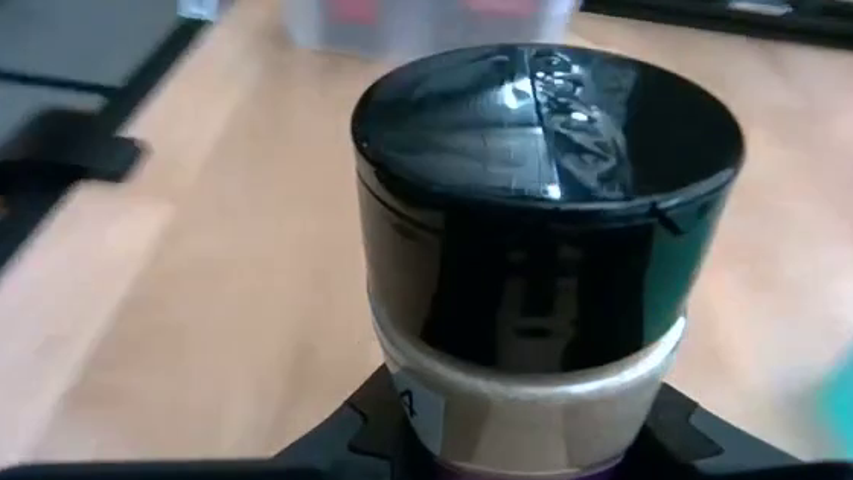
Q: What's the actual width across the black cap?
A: Looks like 0.038 metres.
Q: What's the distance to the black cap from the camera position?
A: The black cap sits about 0.052 metres away.
